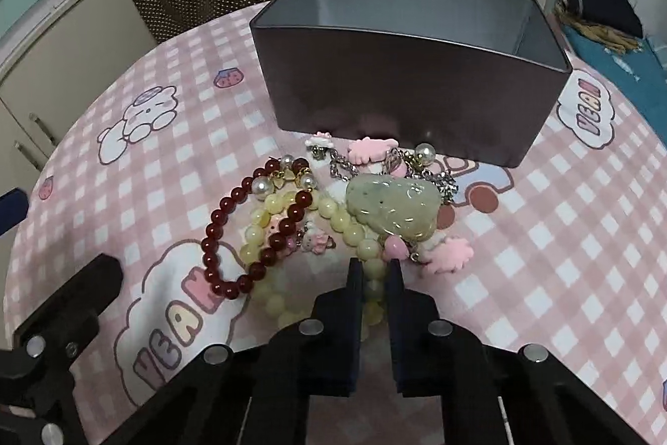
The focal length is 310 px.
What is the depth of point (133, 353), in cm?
10.0
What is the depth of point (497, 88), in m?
0.12
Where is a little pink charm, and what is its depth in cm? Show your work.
Location: (449, 255)
Edges: (437, 245), (457, 271)
Span in the image = sqrt((457 - 437)^2 + (271 - 245)^2) = 33 px
Real span: about 1.5 cm
Depth = focal length * real span / span in the image = 310 * 1.5 / 33 = 14.1 cm
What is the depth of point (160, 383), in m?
0.10
